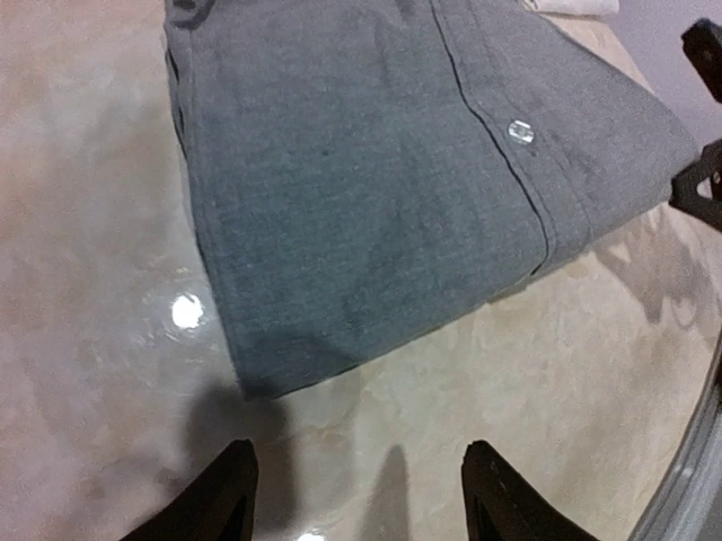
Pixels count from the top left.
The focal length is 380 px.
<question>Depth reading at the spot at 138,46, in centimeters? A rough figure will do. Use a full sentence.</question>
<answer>The camera depth at the spot at 138,46 is 14 centimeters.</answer>
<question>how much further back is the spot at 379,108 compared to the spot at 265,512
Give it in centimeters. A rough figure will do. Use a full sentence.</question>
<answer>The spot at 379,108 is farther from the camera than the spot at 265,512 by 5 centimeters.</answer>
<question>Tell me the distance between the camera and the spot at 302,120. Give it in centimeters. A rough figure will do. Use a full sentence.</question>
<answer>The distance between the lens and the spot at 302,120 is 15 centimeters.</answer>
